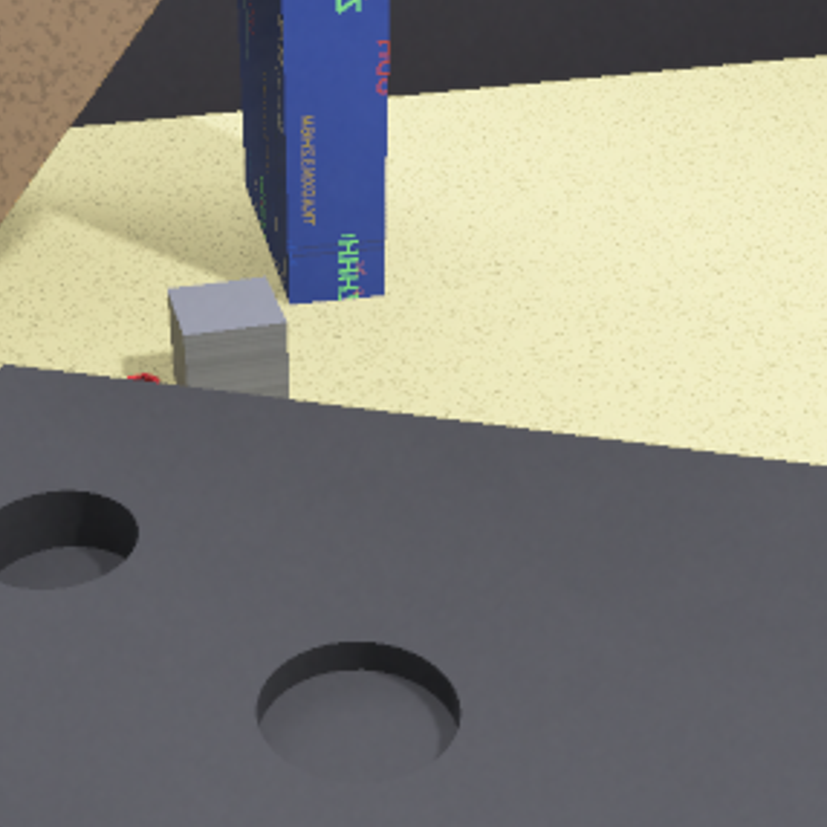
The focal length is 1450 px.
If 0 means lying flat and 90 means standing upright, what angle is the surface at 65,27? 90°.
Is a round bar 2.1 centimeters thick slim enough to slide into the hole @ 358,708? Yes.
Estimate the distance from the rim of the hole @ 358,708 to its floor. 0.7 centimeters.
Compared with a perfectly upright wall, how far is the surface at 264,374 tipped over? 0°.
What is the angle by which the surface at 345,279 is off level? 90°.
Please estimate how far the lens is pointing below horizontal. 32°.
